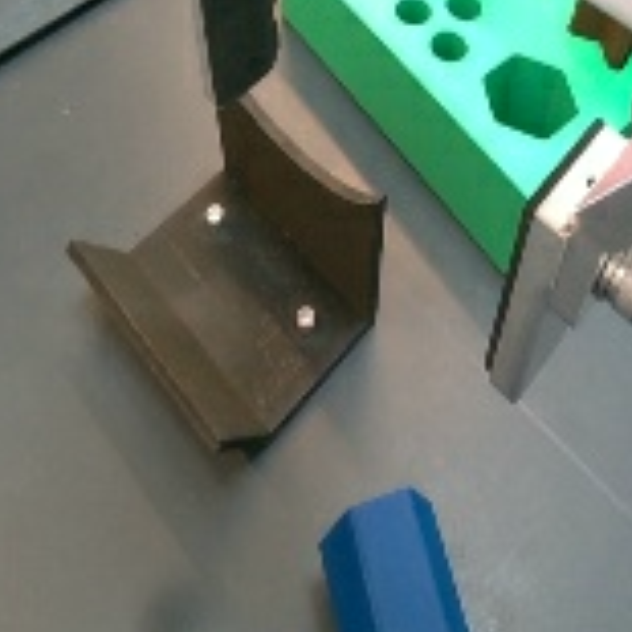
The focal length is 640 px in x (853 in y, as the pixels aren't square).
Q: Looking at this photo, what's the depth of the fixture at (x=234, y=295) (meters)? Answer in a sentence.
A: The z-distance from the camera to the fixture at (x=234, y=295) is 0.344 metres.
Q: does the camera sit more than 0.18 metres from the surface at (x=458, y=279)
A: Yes
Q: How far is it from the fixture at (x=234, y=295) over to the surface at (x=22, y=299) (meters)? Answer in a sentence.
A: Between the fixture at (x=234, y=295) and the surface at (x=22, y=299), the distance is 0.119 metres.
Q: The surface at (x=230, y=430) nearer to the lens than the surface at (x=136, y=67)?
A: Yes
